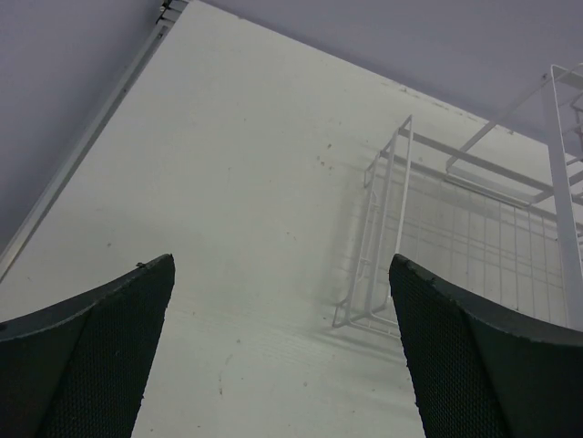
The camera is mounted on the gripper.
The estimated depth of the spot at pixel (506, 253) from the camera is 56.8 centimeters.
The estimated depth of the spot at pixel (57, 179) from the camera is 45.3 centimeters.
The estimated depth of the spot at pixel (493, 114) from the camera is 69.8 centimeters.
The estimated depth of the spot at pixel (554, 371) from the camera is 5.3 centimeters.
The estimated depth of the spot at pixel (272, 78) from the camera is 59.7 centimeters.
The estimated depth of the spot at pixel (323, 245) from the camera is 49.4 centimeters.
